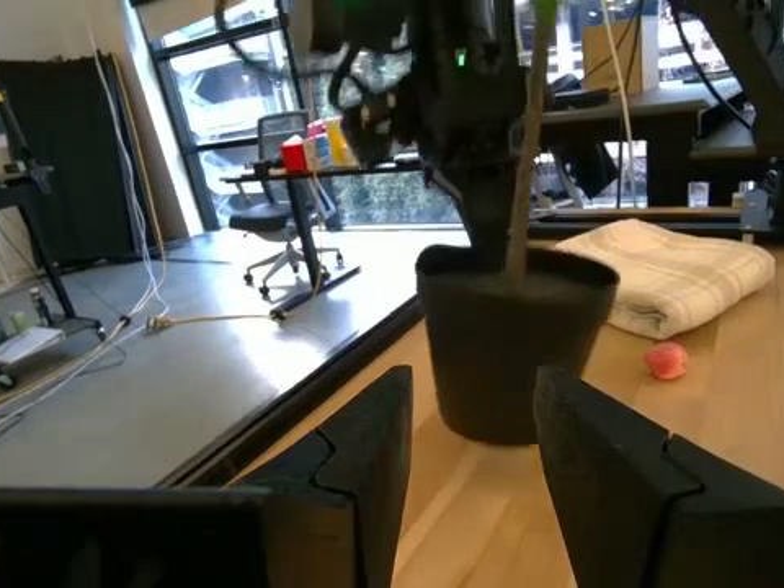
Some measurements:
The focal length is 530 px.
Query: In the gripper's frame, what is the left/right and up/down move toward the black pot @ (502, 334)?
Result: right: 3.0 cm; down: 6.5 cm
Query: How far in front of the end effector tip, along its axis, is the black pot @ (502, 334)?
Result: approximately 17.8 cm
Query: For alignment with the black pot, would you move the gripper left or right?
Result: right
